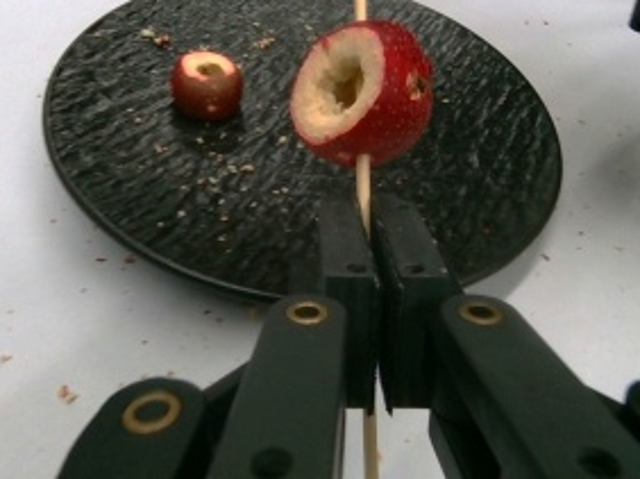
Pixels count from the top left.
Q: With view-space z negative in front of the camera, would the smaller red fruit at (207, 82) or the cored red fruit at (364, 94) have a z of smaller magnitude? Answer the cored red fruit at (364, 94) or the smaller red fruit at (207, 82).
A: the cored red fruit
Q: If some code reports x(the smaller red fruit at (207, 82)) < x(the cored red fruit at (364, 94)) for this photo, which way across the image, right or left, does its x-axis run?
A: right
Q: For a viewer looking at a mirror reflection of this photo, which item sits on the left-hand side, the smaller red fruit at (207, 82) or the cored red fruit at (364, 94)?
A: the cored red fruit
